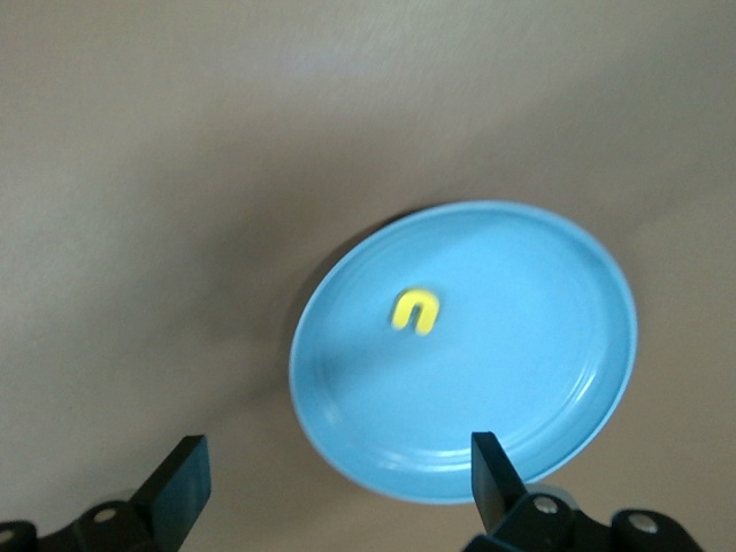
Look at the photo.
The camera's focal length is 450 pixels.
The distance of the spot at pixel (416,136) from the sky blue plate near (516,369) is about 6.1 inches.
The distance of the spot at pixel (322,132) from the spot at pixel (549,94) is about 4.6 inches.
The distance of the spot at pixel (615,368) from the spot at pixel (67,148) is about 12.7 inches.
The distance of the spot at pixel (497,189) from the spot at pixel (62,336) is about 10.3 inches.
